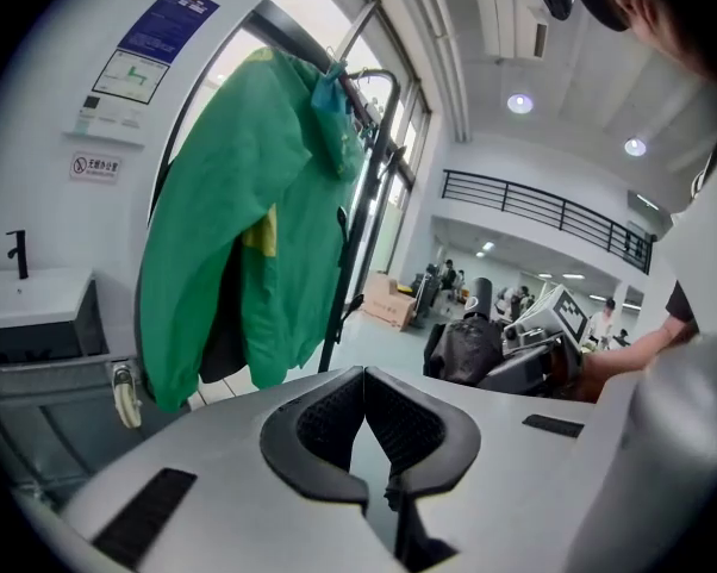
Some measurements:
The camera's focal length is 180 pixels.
From the lens, the pole at (x=353, y=255) is about 0.32 metres away.
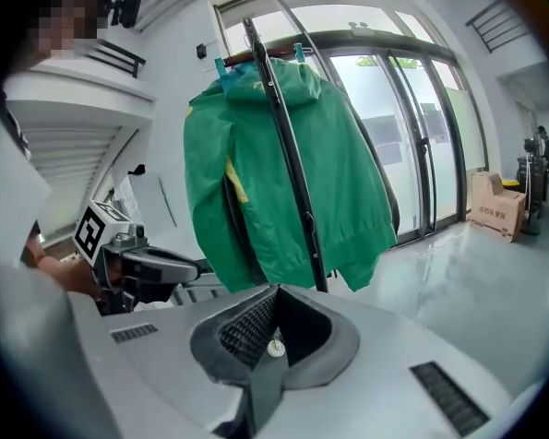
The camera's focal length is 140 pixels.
From the lens, the rack pole at (x=286, y=151) is about 0.20 metres away.
